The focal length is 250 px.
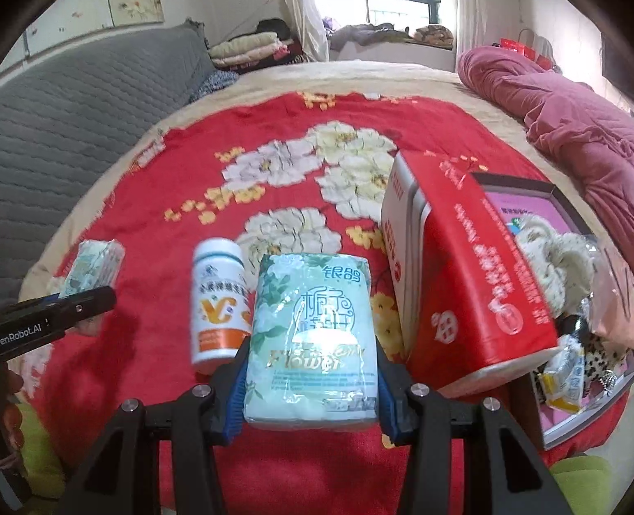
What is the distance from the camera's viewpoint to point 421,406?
6.4 centimetres

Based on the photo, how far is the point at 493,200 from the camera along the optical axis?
0.873ft

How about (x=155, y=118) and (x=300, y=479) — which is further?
(x=155, y=118)

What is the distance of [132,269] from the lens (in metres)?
0.246

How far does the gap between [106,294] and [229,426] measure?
0.147m

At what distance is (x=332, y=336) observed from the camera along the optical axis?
90mm

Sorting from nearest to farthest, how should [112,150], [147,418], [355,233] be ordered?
[147,418] → [355,233] → [112,150]

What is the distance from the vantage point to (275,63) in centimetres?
138.8

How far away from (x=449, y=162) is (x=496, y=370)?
0.554ft

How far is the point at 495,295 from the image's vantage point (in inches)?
3.97

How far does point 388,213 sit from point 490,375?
159 mm

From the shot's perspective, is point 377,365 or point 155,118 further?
point 155,118

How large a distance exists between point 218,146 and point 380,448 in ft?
1.755

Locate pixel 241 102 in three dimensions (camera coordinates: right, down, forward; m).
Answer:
(-0.256, -0.544, 0.726)

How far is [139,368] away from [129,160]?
0.677 metres

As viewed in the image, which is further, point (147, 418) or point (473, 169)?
point (473, 169)

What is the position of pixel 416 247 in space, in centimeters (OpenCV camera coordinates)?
(6.3, -0.7, 15.2)

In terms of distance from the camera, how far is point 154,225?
0.301 m

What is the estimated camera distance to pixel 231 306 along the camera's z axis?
172mm

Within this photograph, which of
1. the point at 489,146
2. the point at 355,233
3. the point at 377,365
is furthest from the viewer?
the point at 489,146

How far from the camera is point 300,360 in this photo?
0.084 metres

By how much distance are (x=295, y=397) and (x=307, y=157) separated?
0.358m

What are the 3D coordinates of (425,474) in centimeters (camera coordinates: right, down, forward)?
(2.6, 4.9, 3.8)
